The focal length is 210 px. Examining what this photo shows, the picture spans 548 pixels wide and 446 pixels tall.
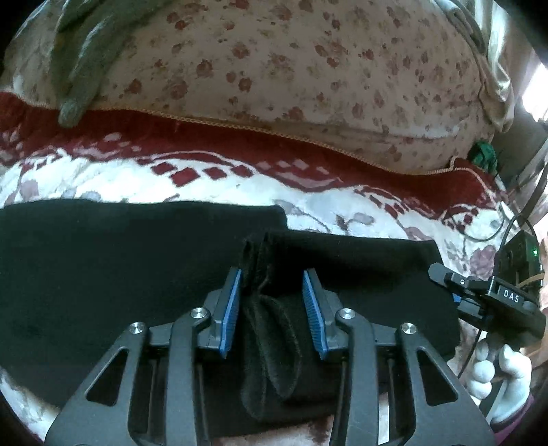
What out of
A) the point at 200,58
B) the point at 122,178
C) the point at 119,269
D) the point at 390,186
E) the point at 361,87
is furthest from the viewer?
the point at 390,186

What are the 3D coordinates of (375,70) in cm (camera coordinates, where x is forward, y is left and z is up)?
(29.2, -20.3, 30.1)

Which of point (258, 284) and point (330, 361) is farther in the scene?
point (258, 284)

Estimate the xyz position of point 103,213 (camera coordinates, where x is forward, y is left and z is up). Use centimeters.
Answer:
(11.9, 12.4, 0.8)

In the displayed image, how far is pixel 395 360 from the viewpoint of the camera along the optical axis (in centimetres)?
6.0

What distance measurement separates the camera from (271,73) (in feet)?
0.85

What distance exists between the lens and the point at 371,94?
0.994ft

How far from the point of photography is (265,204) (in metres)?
0.20

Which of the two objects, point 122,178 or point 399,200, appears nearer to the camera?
point 122,178

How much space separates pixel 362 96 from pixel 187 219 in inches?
13.89

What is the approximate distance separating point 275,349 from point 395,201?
305 millimetres

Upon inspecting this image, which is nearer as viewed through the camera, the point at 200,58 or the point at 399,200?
the point at 200,58

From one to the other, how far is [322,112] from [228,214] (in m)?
0.25

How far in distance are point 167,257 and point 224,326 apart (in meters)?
0.07

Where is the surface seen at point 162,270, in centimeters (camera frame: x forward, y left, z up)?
(11.3, 6.5, -2.7)

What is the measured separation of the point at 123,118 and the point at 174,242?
251 millimetres

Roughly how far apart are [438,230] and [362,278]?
0.30 metres

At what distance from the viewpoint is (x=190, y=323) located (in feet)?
0.23

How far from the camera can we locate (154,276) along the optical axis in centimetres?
10.9

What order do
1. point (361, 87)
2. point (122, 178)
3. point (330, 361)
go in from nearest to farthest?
1. point (330, 361)
2. point (122, 178)
3. point (361, 87)

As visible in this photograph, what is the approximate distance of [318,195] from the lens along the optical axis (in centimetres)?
23.6

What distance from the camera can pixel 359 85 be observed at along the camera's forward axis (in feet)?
0.96

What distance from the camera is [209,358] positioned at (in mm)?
64
